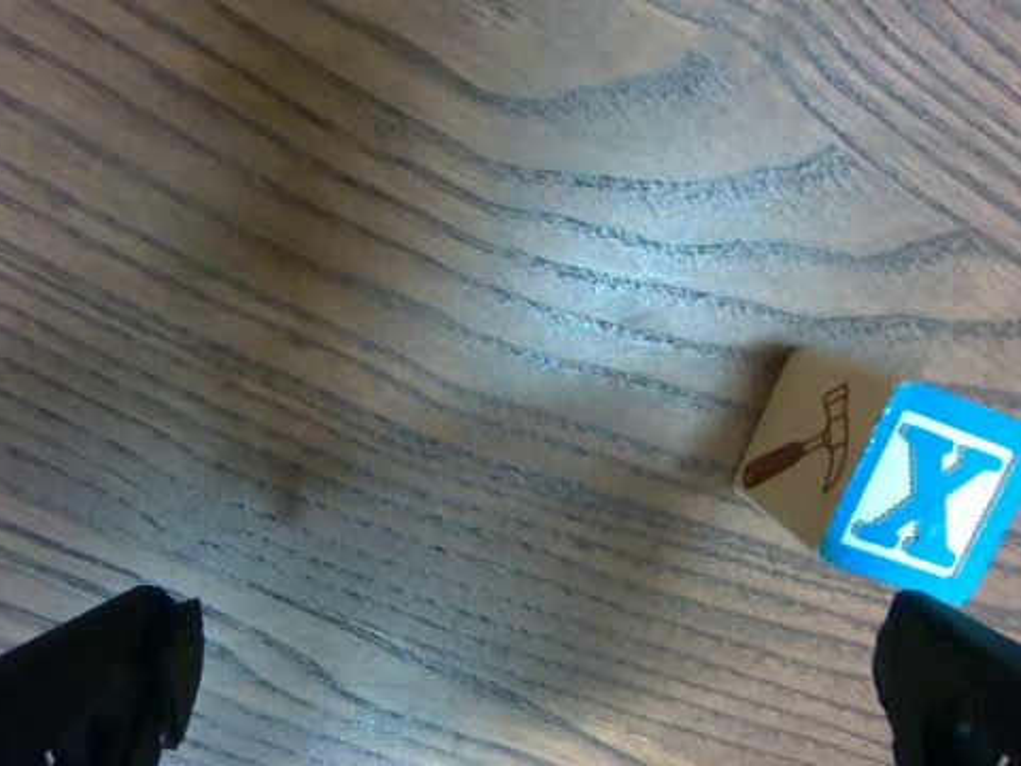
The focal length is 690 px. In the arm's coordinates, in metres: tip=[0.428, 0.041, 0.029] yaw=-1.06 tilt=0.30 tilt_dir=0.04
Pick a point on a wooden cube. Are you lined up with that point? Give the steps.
Wooden cube: pixel (885, 467)
Spot straight below the gripper: (481, 525)
Offset right in the picture ≈ 0.059 m
Offset up in the picture ≈ 0.020 m
Picture right, in the arm's axes = (cos(yaw), sin(yaw)) = (cos(-1.06), sin(-1.06)) = (0.489, -0.872)
Picture up, in the arm's axes = (-sin(yaw), cos(yaw)) = (0.872, 0.489)
Move = offset right * picture right + offset up * picture up = 0.059 * (0.489, -0.872) + 0.020 * (0.872, 0.489) = (0.046, -0.042) m
New position = tip + move = (0.428, 0.041) + (0.046, -0.042) = (0.474, -0.001) m
Length of the move = sqrt(0.046^2 + (-0.042)^2) = 0.062 m
Lined up (within 0.02 m)? 0.062 >= 0.02, so no
